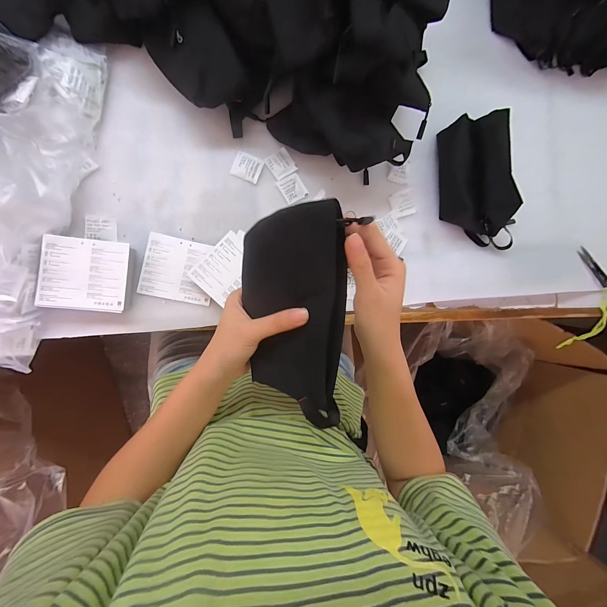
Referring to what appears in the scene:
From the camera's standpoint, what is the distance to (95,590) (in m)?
0.181

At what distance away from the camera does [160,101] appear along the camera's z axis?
396 mm

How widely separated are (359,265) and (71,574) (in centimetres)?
30.1

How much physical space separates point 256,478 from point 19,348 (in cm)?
34.6

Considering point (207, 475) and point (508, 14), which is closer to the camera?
point (207, 475)

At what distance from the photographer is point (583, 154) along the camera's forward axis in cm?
52.6

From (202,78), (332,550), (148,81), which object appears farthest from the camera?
(148,81)

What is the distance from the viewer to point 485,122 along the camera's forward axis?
0.439m

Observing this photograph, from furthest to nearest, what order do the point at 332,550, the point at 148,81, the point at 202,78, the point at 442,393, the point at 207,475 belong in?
the point at 442,393, the point at 148,81, the point at 202,78, the point at 207,475, the point at 332,550

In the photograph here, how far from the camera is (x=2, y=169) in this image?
0.286 m

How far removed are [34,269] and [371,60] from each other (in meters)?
0.481

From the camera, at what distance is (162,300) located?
15.60 inches

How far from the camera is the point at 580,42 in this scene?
48.6cm

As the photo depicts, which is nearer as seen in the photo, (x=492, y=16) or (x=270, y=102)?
(x=270, y=102)

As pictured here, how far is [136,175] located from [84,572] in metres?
0.431

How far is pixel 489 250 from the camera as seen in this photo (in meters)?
0.482

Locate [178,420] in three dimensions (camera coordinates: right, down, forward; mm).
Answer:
(-131, 122, 285)

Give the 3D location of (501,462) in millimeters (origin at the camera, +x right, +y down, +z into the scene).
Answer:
(637, 511, 876)

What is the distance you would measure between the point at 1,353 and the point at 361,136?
53.3cm

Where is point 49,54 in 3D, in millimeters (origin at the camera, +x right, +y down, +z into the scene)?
(-320, -313, 343)

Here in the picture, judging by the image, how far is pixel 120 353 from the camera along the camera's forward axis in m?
1.154

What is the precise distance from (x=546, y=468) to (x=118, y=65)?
5.175 feet

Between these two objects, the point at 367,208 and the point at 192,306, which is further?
the point at 367,208
